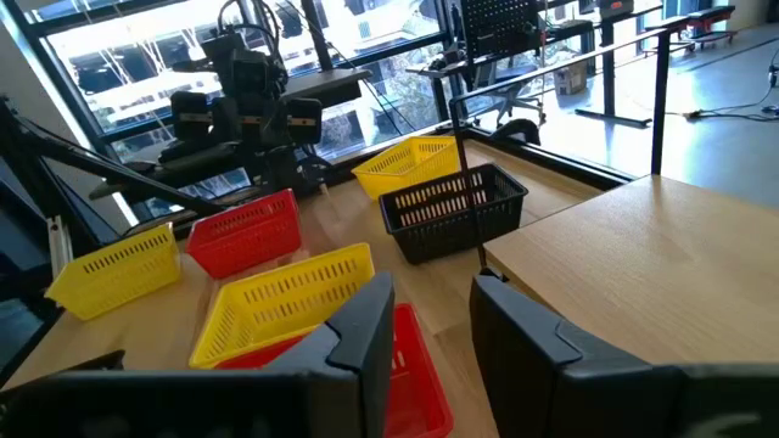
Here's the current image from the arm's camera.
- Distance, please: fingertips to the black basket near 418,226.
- The straight-line distance between the gripper tips and the black basket near 418,226 is 31.0 centimeters.
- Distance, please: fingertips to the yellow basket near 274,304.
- The straight-line distance between the gripper tips and the yellow basket near 274,304 is 33.2 centimeters.
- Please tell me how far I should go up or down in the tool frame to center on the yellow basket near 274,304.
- The gripper's vertical error to the yellow basket near 274,304, expressed in its own frame, is 16.7 centimeters down.
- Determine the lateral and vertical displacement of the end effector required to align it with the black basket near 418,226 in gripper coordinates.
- Aligning the claw with the black basket near 418,226 in the gripper's frame takes 1.2 centimeters right and 9.7 centimeters down.
